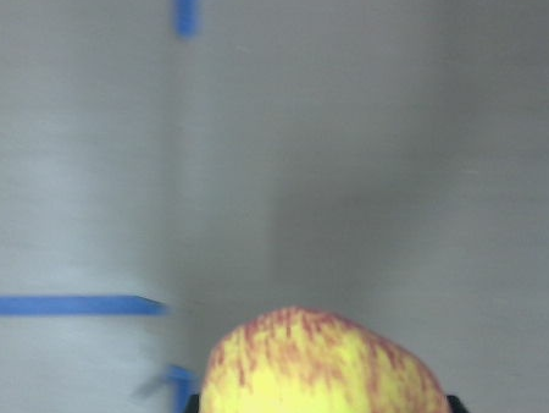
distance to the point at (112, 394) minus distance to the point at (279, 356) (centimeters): 15.5
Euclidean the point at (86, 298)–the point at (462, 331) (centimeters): 18.1
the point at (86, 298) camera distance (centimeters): 26.6
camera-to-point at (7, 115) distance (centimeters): 25.0
